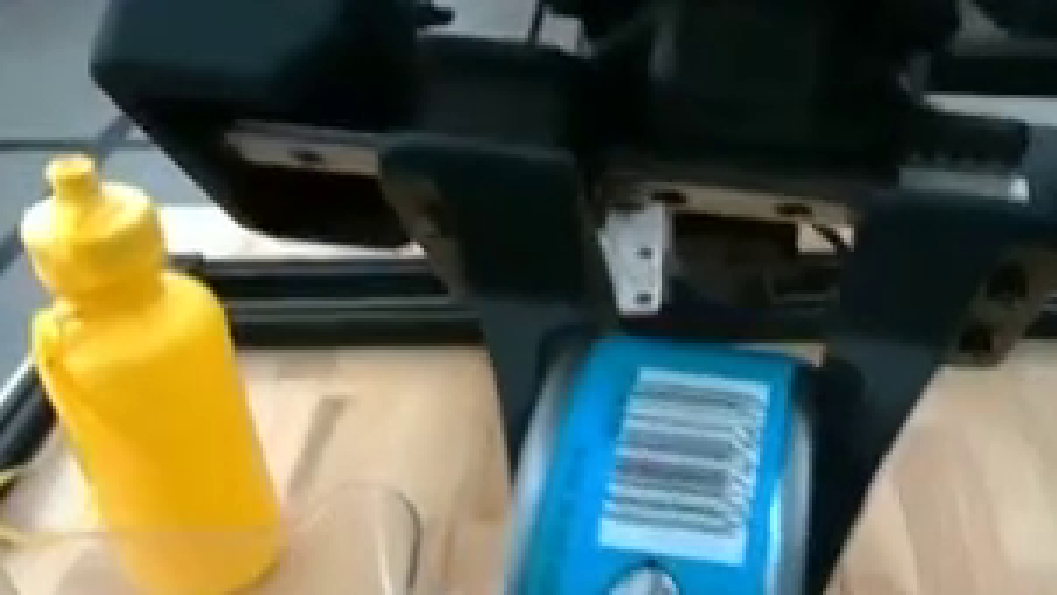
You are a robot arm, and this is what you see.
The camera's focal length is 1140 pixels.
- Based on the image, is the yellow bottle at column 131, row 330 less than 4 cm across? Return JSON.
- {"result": false}
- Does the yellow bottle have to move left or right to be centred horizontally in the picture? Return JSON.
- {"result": "right"}
